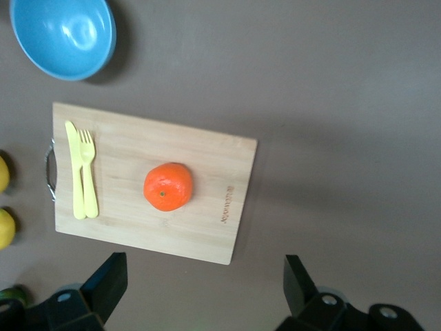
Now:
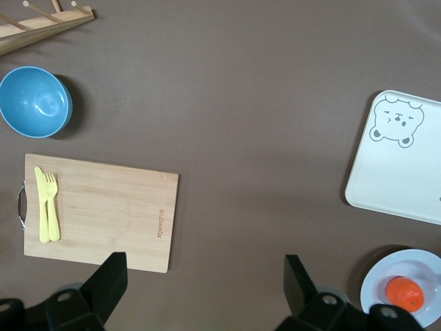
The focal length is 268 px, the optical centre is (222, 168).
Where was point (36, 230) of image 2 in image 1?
[69, 203]
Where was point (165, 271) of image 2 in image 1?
[227, 263]
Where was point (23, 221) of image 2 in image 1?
[53, 191]
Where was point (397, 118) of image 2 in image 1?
out of view
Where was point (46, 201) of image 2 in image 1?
[81, 168]
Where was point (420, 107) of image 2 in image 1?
out of view
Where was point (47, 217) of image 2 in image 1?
[82, 188]
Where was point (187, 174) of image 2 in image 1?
[268, 141]
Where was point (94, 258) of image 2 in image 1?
[139, 241]
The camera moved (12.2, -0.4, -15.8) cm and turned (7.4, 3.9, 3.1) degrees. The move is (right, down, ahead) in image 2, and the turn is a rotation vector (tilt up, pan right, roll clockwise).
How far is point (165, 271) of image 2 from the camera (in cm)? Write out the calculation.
Same point in image 1: (227, 263)
Lens distortion: small
Without the rotation = (227, 263) rotated by (-7.4, -3.9, -3.1) degrees = (215, 304)
Disparity in x = 215 − 165 = 50 px
Pixels from centre = 215 − 222 = -7 px
Depth = (focal length × move right − pixels from centre × move ahead) ÷ disparity = (268 × 12.2 − (-7) × (-15.8)) ÷ 50 = (3269.6 − 110.6) ÷ 50 = 3159 ÷ 50 = 63.2 cm
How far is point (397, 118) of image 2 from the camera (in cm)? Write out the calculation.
Same point in image 1: out of view, so can't triangulate
Depth ≈ 58.9 cm
